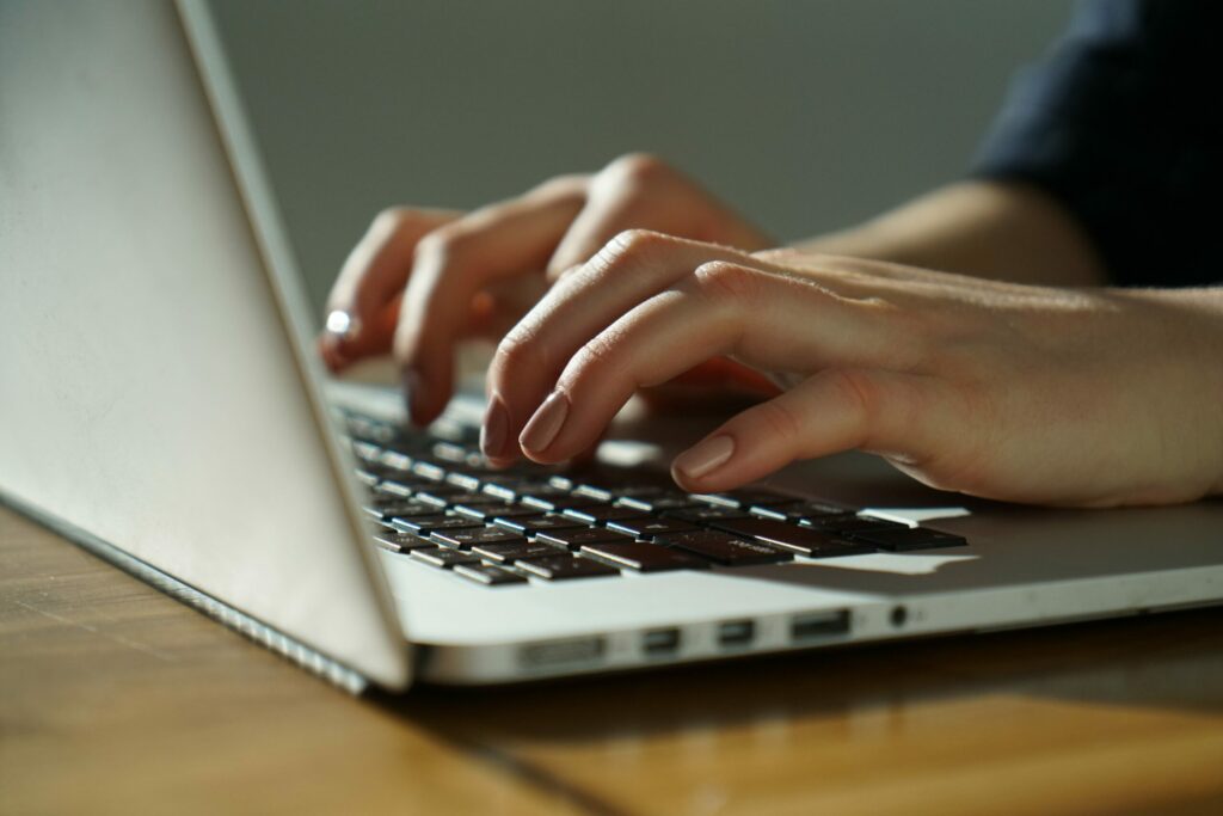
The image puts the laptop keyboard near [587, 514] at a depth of 0.478 m.
